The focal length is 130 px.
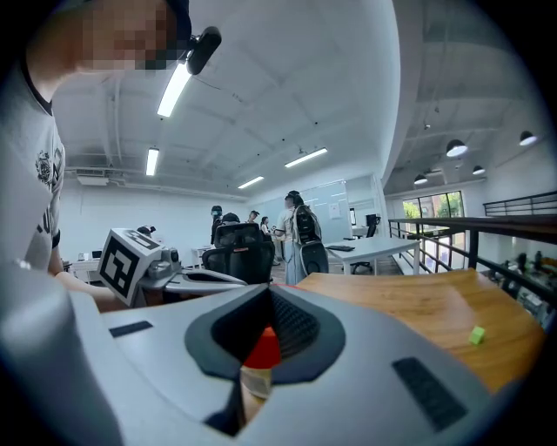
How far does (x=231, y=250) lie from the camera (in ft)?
2.740

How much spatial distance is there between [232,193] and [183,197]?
78.07 inches

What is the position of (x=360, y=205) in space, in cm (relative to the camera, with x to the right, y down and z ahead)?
(314.1, -62.2, 409.5)

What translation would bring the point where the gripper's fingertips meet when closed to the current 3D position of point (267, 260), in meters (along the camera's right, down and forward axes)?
(-0.023, 0.229, 0.865)

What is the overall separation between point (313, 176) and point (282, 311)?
464.0 cm

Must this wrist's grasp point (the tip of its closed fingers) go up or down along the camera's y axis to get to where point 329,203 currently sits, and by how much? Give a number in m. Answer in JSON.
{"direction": "up", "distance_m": 0.662}

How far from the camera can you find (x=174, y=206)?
3.953 metres

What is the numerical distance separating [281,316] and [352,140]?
15.616 ft

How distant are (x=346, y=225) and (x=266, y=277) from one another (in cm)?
347.4

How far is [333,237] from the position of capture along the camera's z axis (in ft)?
12.543

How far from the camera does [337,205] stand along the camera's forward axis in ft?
12.351

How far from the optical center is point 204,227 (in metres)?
4.626

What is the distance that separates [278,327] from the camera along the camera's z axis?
0.086m

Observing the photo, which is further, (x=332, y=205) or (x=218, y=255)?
(x=332, y=205)

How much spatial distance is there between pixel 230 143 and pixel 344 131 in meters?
3.266

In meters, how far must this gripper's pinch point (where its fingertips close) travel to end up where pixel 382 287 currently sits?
0.687

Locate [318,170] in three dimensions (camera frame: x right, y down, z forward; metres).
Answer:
(1.576, -1.747, 4.062)

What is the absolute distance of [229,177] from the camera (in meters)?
5.192

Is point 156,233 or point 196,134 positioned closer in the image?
point 196,134

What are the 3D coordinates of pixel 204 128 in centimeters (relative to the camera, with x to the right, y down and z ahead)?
(-166.0, -232.5, 262.3)

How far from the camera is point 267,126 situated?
2.916m

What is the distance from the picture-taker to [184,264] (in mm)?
3894

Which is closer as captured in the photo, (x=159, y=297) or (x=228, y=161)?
(x=159, y=297)

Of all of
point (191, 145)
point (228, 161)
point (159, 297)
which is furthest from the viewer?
point (228, 161)

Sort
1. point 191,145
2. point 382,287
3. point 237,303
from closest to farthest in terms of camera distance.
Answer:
point 237,303, point 382,287, point 191,145

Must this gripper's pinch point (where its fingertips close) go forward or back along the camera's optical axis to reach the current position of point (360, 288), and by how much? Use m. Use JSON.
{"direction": "forward", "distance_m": 0.420}

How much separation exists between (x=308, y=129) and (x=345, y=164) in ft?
5.071
